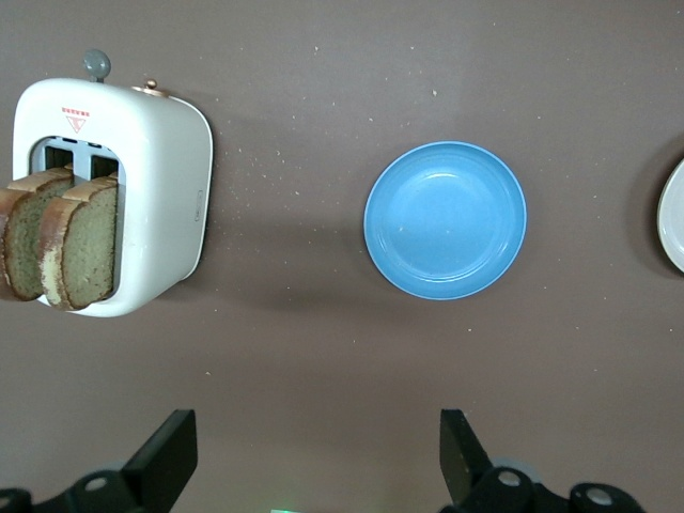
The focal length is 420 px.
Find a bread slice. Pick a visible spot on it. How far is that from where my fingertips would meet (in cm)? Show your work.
Where the fingertips would meet: pixel (319, 417), depth: about 16.4 cm
Bread slice: pixel (25, 198), depth: about 32.6 cm
Ahead = object depth - fingertip depth = 32.6 - 16.4 = 16.2 cm
Right of the fingertips: about -24.5 cm
Down from the fingertips: about -11.2 cm
Total distance = sqrt(ahead^2 + right^2 + down^2) = sqrt(16.2^2 + (-24.5)^2 + (-11.2)^2) = 31.4 cm
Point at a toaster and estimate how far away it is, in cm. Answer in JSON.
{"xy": [98, 127], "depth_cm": 35.9}
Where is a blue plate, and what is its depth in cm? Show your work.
Location: (445, 221)
Edges: (364, 220), (526, 220)
Size in the image = 526 - 364 = 162 px
Physical size: about 19.8 cm
Depth = focal length * physical size / size in the image = 420 * 19.8 / 162 = 51.3 cm
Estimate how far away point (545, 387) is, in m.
0.591
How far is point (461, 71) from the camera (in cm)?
48.6
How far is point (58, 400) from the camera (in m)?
0.624
